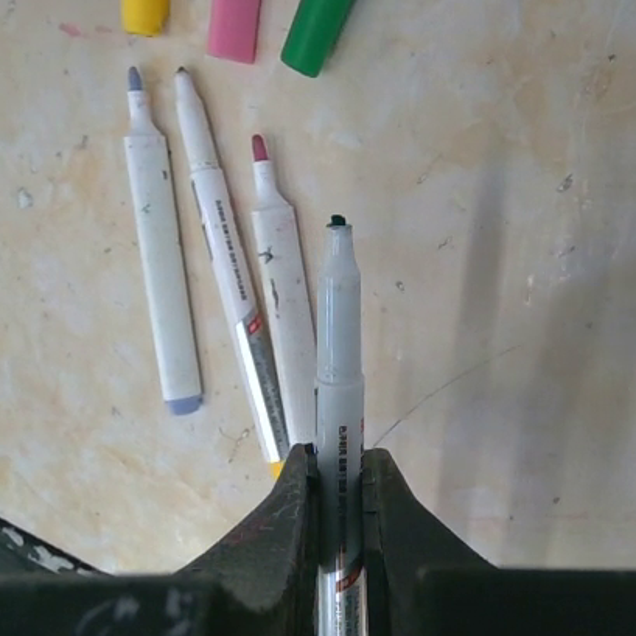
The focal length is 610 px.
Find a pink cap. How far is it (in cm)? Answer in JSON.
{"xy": [234, 24], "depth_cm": 16.3}
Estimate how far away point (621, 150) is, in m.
0.135
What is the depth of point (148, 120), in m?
0.190
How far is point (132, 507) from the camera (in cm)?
25.6
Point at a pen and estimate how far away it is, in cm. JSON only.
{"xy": [341, 370], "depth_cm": 11.6}
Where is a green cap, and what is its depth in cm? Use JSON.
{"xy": [316, 28], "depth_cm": 14.9}
